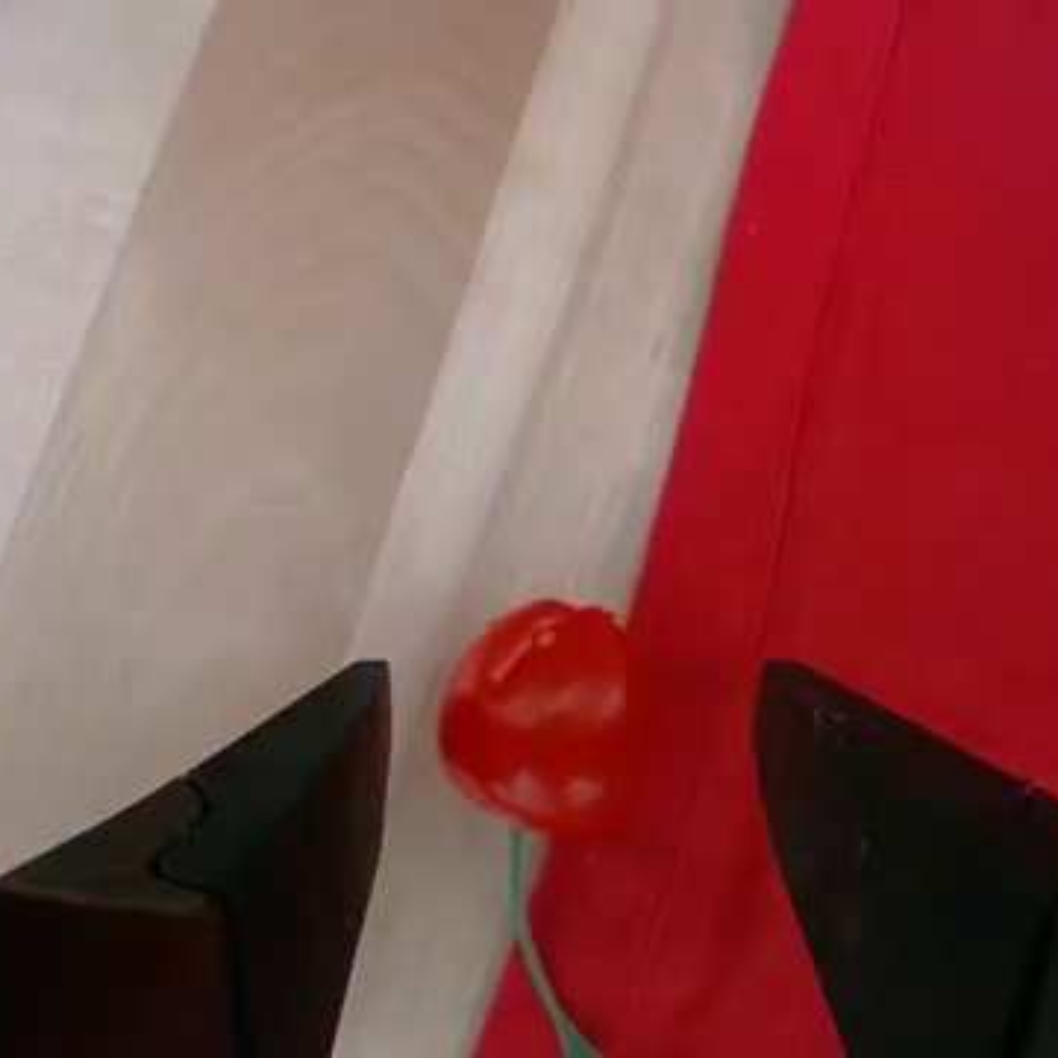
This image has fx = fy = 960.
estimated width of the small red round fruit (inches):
0.8
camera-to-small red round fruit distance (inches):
4.0
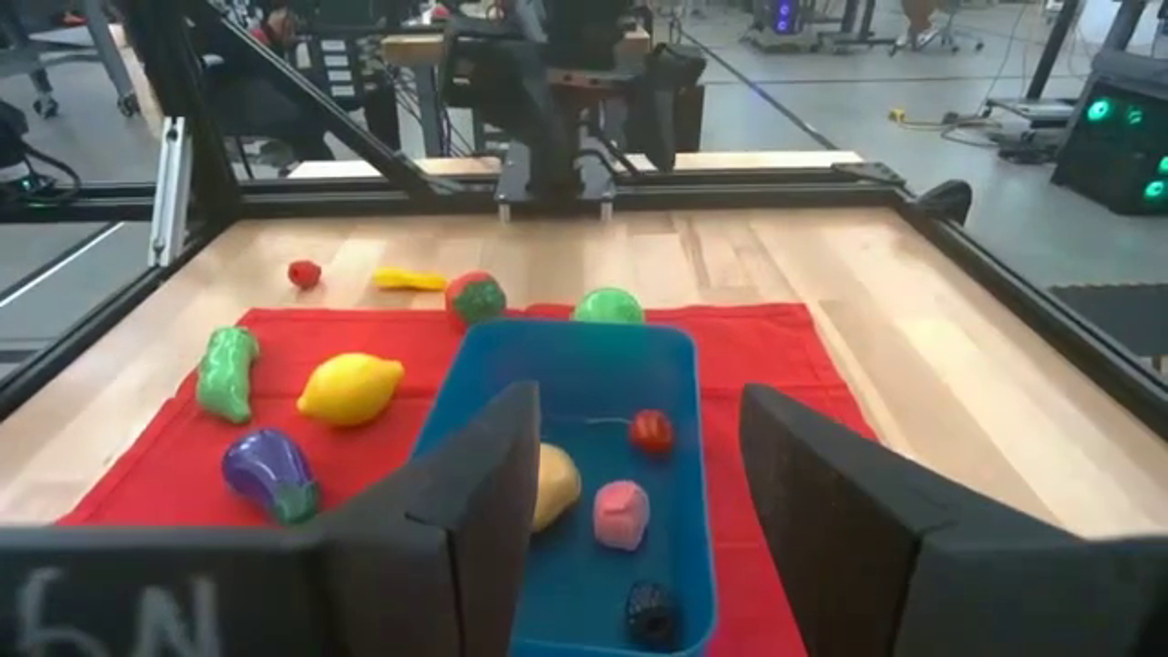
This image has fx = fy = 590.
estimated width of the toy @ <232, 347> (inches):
1.2
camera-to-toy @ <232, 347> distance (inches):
15.3
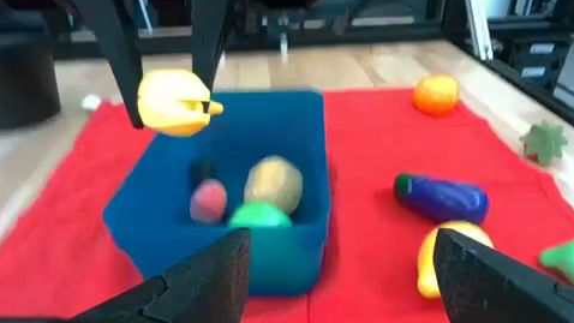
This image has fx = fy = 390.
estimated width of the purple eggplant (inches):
1.2
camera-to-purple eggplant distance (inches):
11.2
